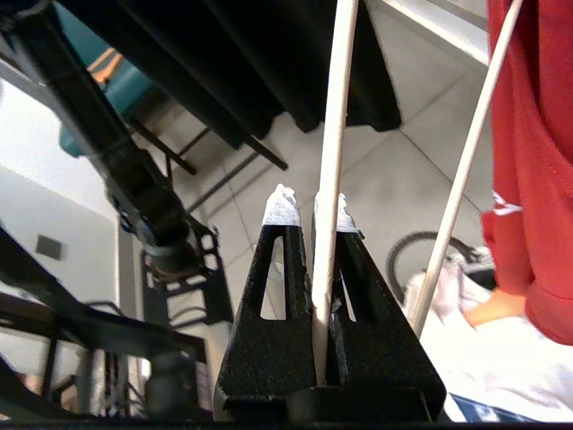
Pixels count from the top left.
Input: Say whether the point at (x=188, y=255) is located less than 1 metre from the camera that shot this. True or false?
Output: True
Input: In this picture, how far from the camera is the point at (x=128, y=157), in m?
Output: 0.559 metres
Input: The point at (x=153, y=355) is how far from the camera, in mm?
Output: 331 millimetres
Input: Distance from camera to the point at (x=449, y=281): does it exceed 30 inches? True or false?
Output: False
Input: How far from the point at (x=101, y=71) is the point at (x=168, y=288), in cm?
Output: 76.8 centimetres
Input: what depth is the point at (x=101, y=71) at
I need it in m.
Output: 1.097 metres
